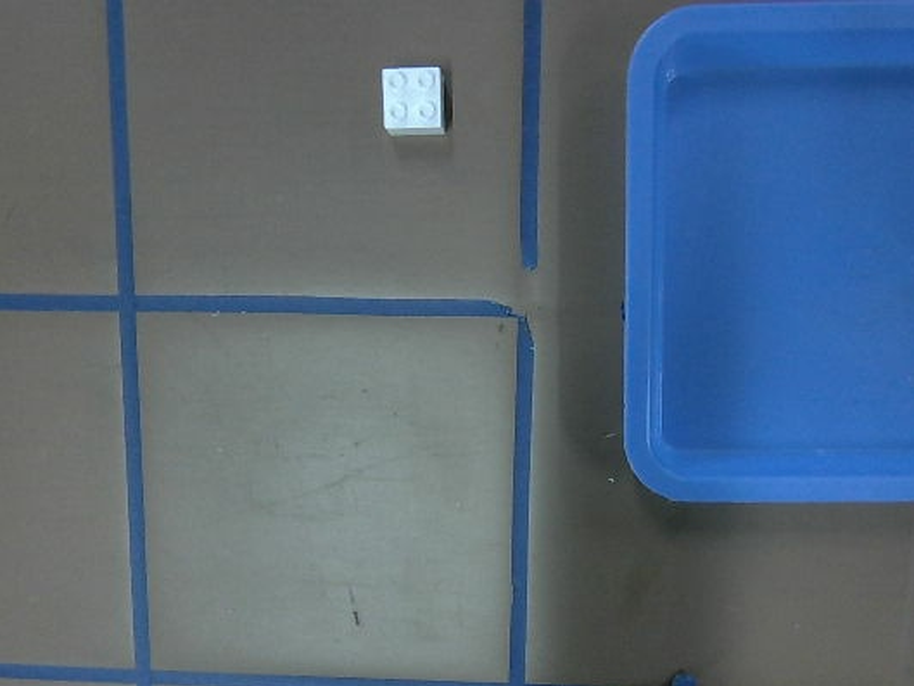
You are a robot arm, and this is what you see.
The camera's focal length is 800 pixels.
> Looking at the block, how wide is it? Answer in millimeters. Just the number.
38
> How far back from the lens is the tray? Answer in millimeters. Just the number.
458
